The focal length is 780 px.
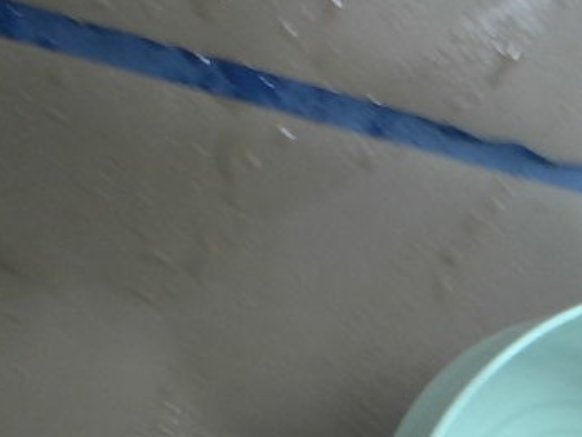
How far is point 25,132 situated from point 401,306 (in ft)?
0.36

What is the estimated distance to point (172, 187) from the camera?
0.680ft

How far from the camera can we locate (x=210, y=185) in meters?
0.21

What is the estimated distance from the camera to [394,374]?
22.1 centimetres

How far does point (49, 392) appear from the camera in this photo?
0.667 feet

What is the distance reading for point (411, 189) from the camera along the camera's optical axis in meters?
0.22

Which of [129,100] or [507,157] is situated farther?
[507,157]

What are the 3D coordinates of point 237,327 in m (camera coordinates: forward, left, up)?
(0.212, 0.014, -0.029)

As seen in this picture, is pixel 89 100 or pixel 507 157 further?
pixel 507 157

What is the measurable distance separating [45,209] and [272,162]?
6.0 cm

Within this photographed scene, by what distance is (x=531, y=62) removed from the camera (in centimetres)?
22.5

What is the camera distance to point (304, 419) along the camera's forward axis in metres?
0.22

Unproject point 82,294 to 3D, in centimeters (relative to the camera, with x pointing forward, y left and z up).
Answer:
(20.4, 5.4, -1.9)

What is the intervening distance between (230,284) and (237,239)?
0.040 ft

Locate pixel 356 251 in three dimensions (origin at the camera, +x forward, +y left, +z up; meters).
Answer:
(0.217, -0.018, -0.009)

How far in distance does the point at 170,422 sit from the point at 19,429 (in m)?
0.04

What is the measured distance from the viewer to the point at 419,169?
0.721ft

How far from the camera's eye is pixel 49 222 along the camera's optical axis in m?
0.20

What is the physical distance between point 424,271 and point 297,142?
0.170ft

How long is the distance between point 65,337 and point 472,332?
11.2 centimetres
